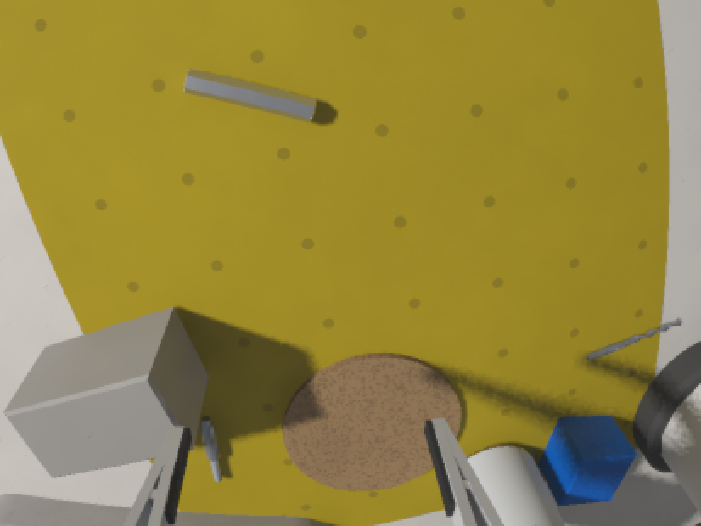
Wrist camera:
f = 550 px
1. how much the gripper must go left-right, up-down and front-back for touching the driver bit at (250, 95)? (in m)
0.019 metres left, 0.083 metres up and 0.078 metres forward
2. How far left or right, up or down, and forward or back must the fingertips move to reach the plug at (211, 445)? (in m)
0.045 metres left, 0.080 metres down and 0.076 metres forward
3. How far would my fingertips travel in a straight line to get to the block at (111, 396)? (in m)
0.079 metres
